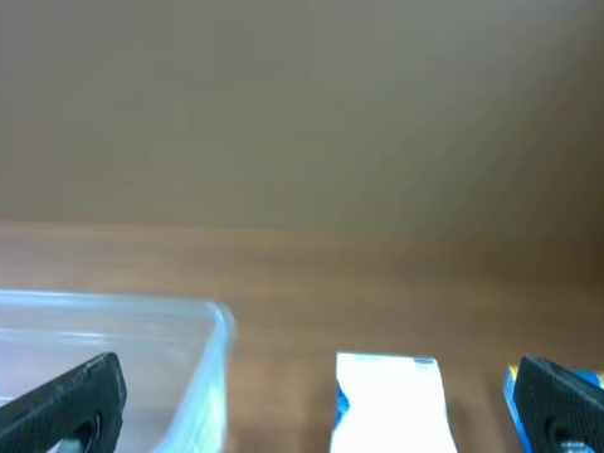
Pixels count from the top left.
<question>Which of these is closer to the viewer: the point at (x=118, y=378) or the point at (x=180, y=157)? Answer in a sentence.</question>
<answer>Of the point at (x=118, y=378) and the point at (x=180, y=157), the one in front from the camera's view is the point at (x=118, y=378).</answer>
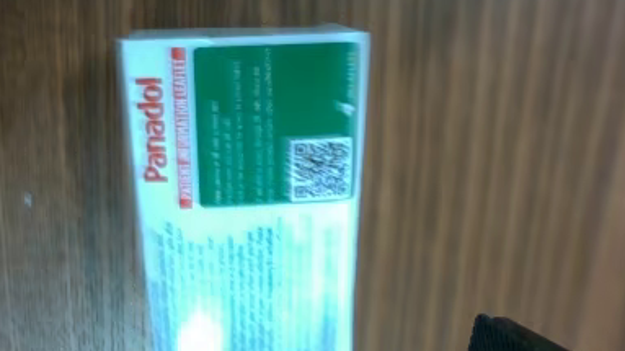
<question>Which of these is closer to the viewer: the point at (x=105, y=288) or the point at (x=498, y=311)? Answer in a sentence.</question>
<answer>Of the point at (x=105, y=288) and the point at (x=498, y=311), the one in front from the camera's view is the point at (x=105, y=288).</answer>
